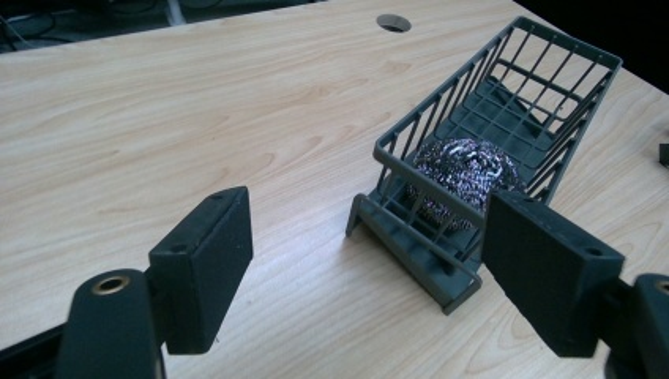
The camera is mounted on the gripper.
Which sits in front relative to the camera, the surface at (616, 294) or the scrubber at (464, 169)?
surface at (616, 294)
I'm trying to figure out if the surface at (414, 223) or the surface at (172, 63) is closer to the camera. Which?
surface at (414, 223)
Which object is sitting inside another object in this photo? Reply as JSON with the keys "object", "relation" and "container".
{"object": "metal scourer", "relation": "in", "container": "dark basket"}
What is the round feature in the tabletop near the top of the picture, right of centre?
A hole in the tabletop
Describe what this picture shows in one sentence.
Two dark gripper fingers are in front of a dark slatted basket holding a shiny metal scourer on a light wood-grain table.
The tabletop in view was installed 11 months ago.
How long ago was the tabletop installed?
11 months ago
